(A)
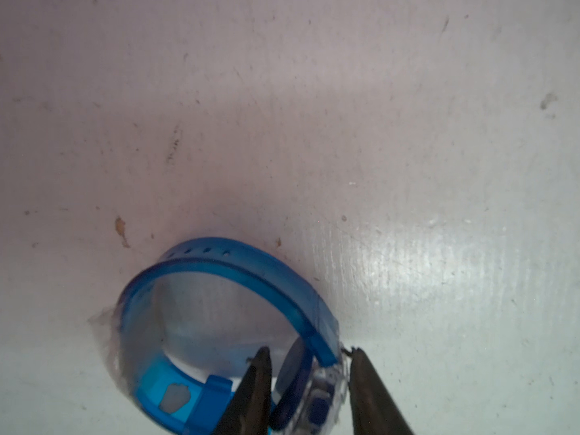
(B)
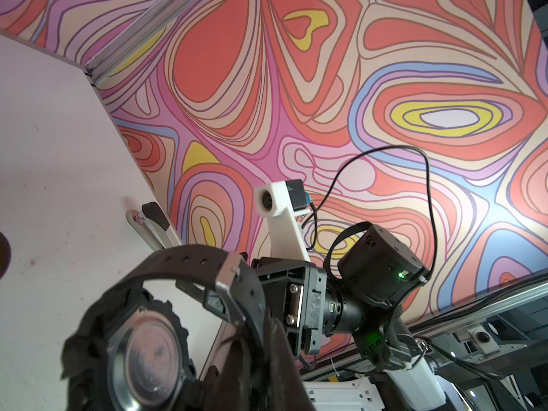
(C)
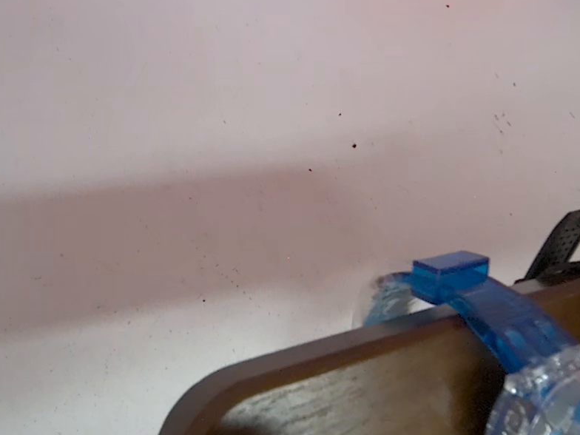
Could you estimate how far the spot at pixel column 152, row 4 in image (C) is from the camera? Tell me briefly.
36.6 centimeters or so.

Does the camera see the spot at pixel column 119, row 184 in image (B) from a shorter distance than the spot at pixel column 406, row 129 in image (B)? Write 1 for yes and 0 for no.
1

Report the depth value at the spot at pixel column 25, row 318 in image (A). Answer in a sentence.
It's about 11.3 centimeters away.

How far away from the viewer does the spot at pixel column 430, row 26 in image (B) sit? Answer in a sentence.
It's about 54.4 centimeters away.

